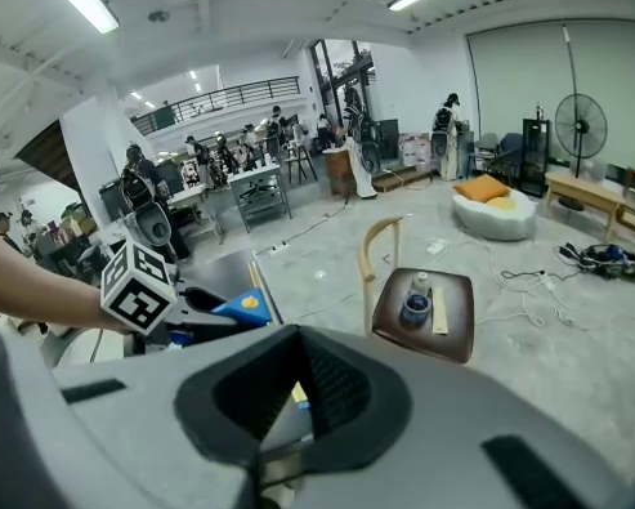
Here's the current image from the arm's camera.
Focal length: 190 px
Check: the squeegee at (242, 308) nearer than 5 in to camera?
No
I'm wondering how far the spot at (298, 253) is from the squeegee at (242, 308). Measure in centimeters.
About 166.0 cm apart.
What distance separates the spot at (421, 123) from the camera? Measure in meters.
I'd estimate 3.407 m.
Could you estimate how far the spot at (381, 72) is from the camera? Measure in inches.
About 134.8 in.
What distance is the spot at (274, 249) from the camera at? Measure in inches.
I'd estimate 83.2 in.
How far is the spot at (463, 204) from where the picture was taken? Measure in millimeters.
1638 mm.
